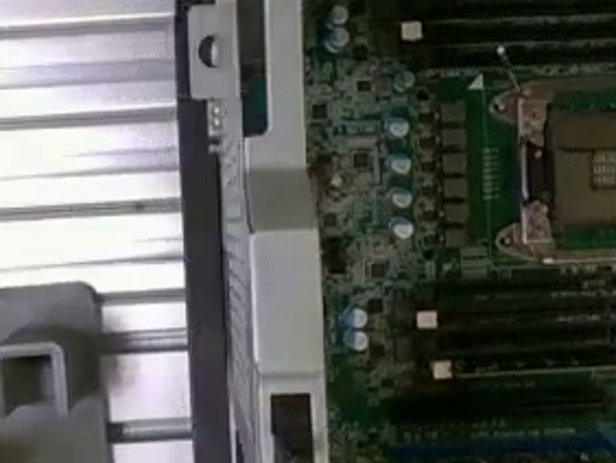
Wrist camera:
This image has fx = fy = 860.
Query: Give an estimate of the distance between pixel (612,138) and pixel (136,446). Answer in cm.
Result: It comes to 24.1cm.
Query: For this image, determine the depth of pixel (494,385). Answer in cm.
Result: About 37.4cm.
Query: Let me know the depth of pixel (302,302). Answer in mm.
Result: Somewhere near 210mm.
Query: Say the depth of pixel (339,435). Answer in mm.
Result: Depth: 367mm.
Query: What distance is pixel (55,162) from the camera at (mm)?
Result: Somewhere near 362mm.
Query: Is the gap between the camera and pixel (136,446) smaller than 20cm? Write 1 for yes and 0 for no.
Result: 0
